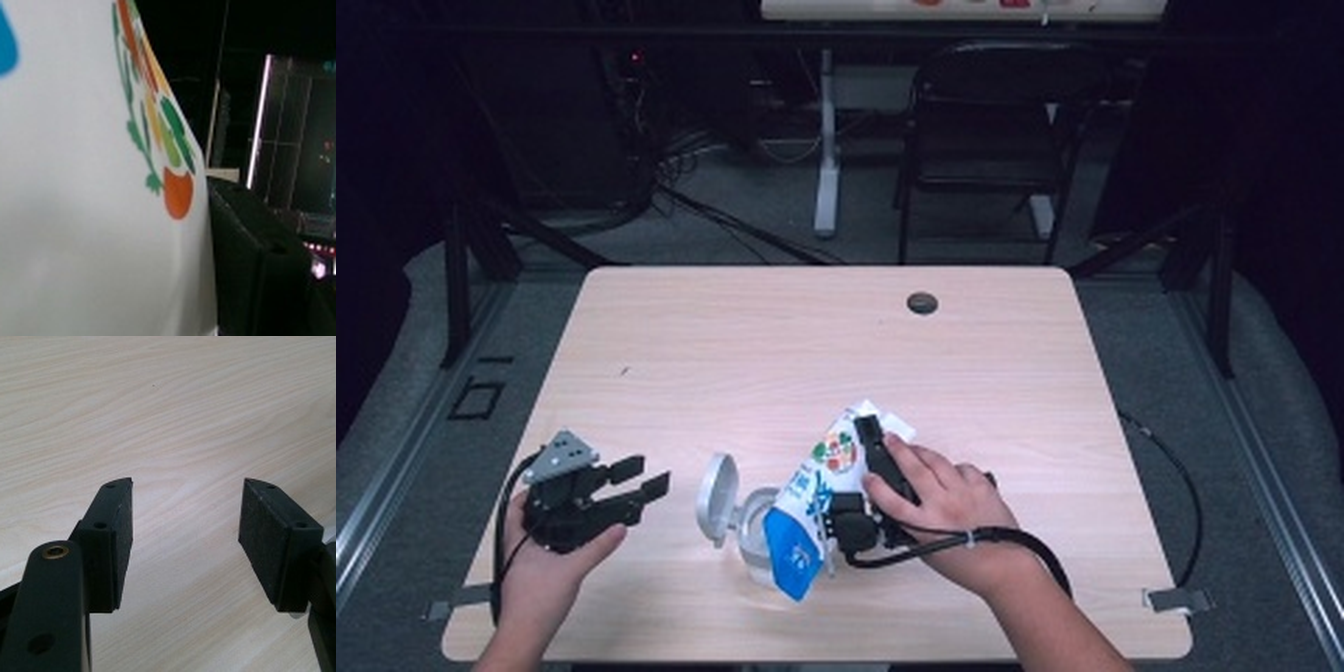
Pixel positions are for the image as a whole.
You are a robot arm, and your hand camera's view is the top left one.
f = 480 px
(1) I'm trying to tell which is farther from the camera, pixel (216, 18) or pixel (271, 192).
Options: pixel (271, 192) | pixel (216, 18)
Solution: pixel (271, 192)
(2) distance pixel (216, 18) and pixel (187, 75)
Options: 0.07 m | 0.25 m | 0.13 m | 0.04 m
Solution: 0.25 m
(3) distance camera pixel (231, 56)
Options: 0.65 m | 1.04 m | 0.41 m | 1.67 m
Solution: 1.67 m
